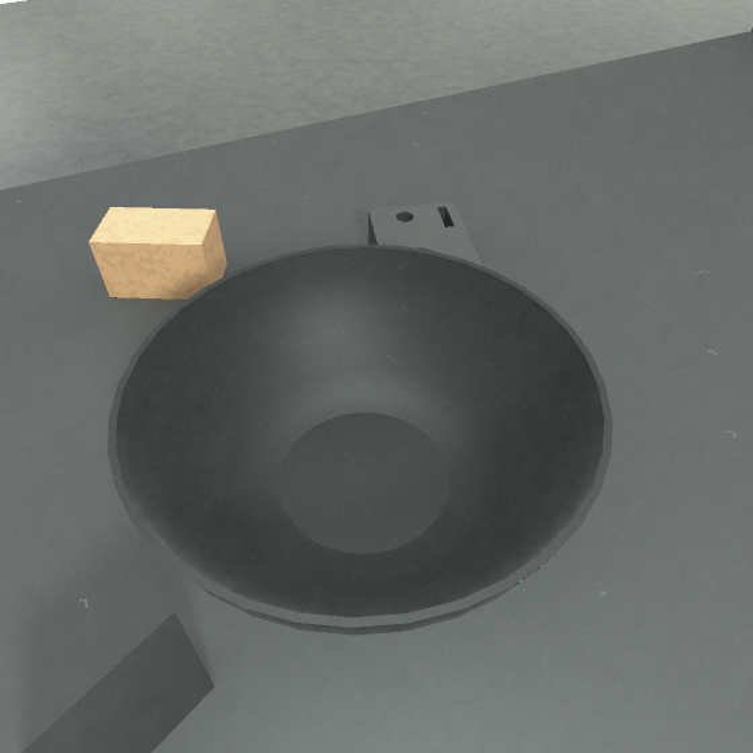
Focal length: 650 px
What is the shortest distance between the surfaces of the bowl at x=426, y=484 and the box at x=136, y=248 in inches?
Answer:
3
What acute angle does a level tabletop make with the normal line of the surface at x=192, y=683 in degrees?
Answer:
0
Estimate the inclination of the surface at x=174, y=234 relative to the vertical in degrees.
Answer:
90
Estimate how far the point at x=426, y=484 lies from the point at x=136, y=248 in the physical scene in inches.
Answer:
8
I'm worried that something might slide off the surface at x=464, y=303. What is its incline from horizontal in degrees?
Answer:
66
